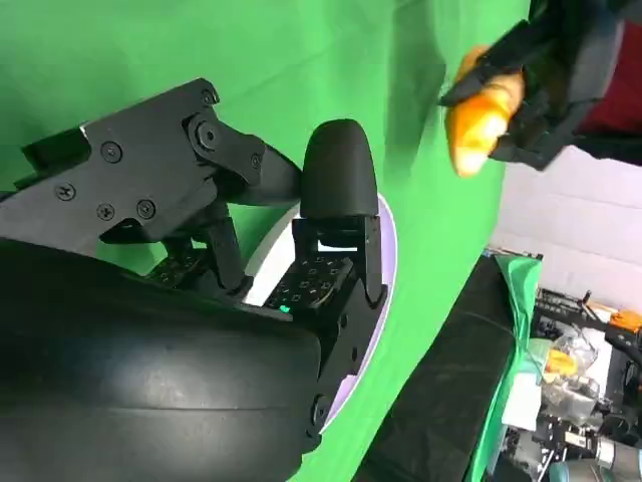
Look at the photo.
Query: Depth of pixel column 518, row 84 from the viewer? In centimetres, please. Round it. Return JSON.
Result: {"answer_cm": 31}
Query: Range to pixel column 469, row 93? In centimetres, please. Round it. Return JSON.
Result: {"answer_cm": 31}
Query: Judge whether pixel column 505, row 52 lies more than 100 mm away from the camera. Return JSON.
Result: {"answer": true}
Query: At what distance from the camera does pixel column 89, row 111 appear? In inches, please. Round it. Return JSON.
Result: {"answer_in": 6}
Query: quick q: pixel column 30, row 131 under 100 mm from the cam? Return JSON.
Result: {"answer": false}
